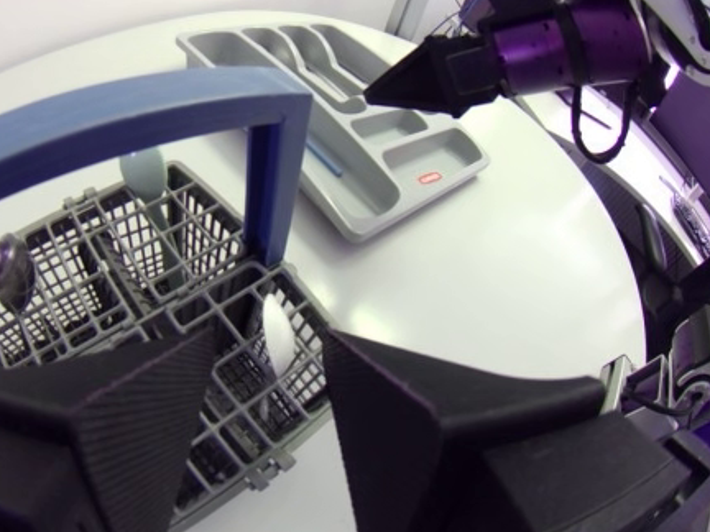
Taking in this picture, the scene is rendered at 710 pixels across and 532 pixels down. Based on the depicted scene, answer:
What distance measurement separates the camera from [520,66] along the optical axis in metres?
0.189

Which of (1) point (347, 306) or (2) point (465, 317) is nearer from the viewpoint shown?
(1) point (347, 306)

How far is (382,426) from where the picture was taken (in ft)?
0.221

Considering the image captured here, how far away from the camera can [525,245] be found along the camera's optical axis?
0.449 meters

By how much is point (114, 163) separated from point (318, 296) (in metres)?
0.239

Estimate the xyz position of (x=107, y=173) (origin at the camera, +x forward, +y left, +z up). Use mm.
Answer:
(291, 233, 88)

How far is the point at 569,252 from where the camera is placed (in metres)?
0.488

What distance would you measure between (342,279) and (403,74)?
0.575 ft

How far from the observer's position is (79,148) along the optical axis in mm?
51

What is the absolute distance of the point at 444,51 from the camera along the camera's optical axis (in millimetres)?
175

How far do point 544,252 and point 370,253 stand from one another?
0.269 meters

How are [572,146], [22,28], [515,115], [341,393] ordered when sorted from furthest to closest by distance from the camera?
[572,146] → [515,115] → [22,28] → [341,393]

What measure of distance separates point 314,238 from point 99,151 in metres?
0.279

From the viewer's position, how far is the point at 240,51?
0.424 m

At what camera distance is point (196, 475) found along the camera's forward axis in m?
0.102

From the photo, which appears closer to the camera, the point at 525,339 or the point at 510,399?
the point at 510,399

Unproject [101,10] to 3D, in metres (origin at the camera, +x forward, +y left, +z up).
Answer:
(0.400, 0.398, 0.428)

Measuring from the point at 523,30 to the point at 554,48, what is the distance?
22 millimetres

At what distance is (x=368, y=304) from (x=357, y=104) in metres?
0.251

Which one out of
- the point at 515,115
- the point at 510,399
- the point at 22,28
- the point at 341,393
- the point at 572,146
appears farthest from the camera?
the point at 572,146

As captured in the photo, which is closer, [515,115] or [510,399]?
[510,399]

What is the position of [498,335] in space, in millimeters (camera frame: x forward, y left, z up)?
(350, -145, -70)

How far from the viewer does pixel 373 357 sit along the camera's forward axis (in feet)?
0.260
